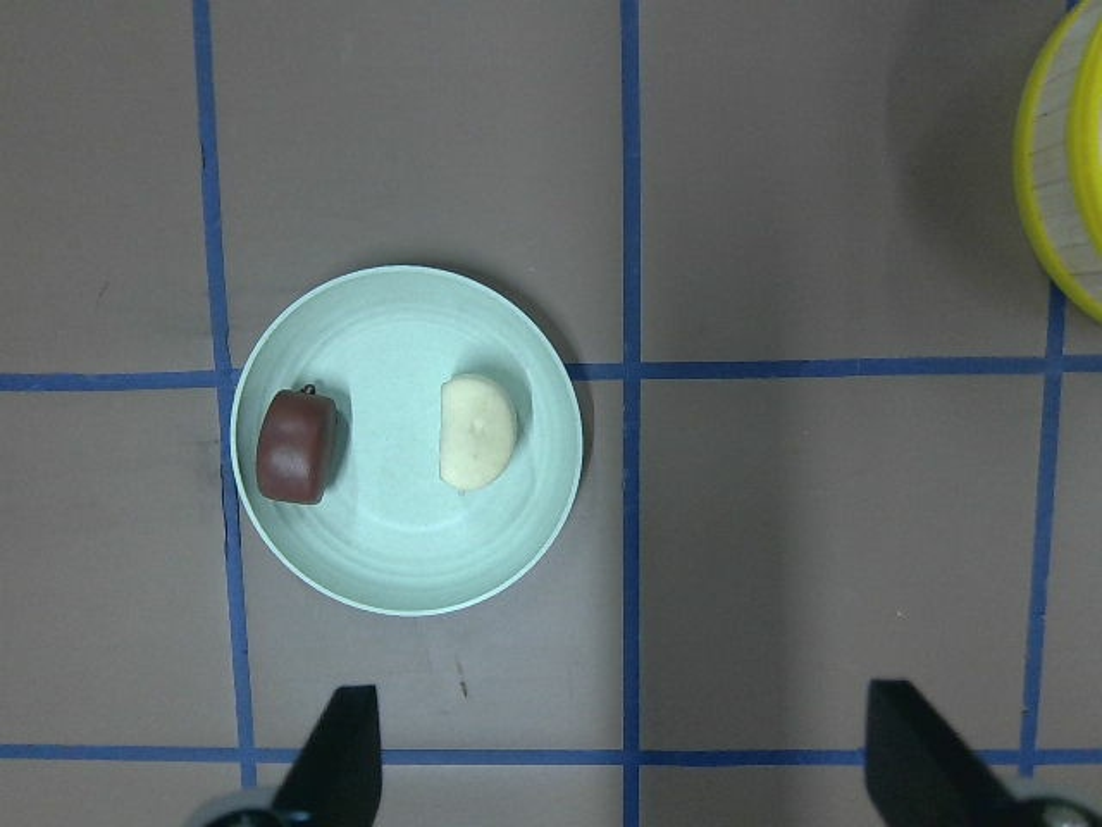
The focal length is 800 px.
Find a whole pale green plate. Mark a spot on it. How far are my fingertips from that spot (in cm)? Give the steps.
Where the fingertips would meet: at (617, 702), depth ≈ 16.0 cm
Whole pale green plate: at (405, 579), depth ≈ 47.7 cm
Ahead = object depth - fingertip depth = 47.7 - 16.0 = 31.7 cm
Right of the fingertips ≈ -10.4 cm
Down from the fingertips ≈ 4.2 cm
Total distance = √(ahead² + right² + down²) = √(31.7² + (-10.4)² + 4.2²) = 33.6 cm
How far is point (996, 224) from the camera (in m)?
0.451
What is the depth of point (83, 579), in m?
0.497
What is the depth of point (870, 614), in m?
0.481
